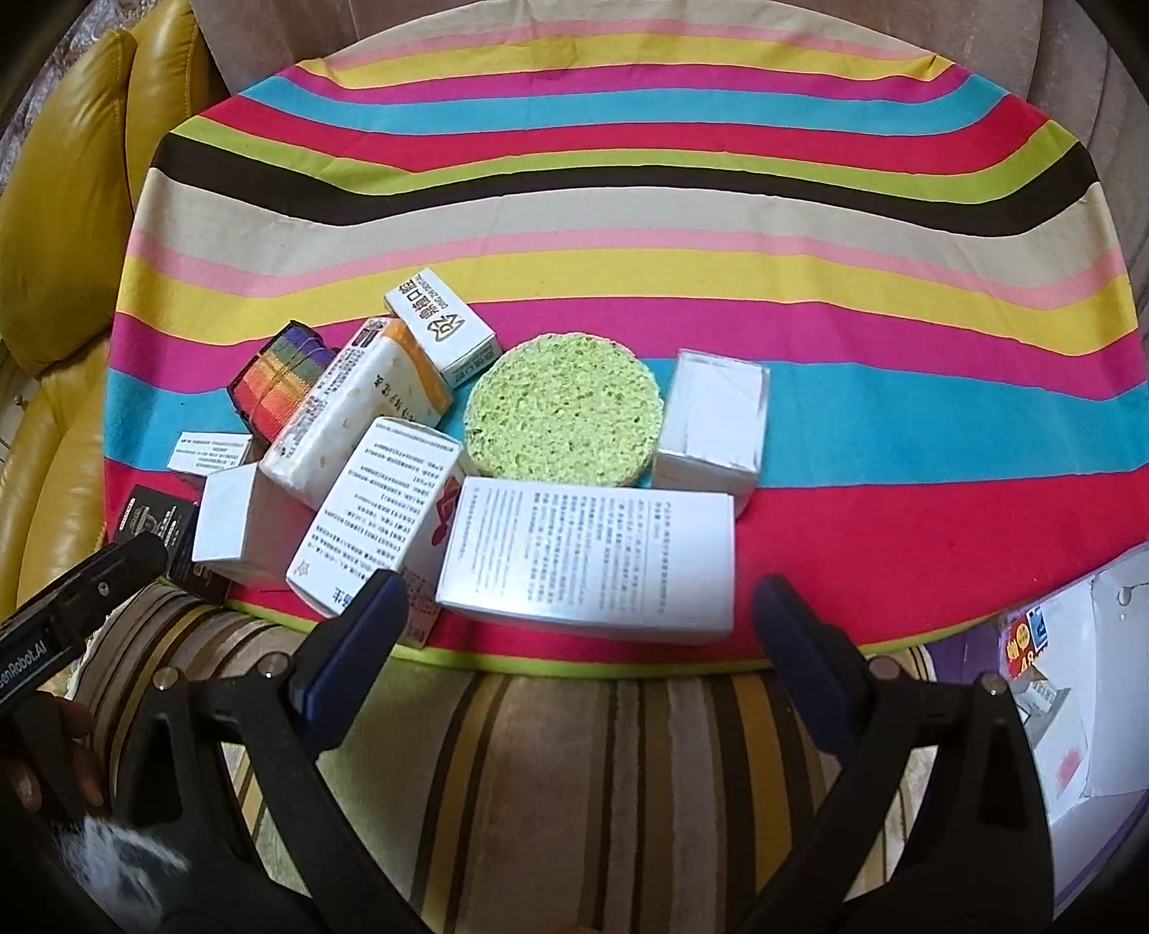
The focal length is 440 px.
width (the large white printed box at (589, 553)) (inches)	1.6
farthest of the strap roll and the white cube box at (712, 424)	strap roll
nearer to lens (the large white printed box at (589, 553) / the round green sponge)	large white printed box
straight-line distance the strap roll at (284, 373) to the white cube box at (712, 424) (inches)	7.4
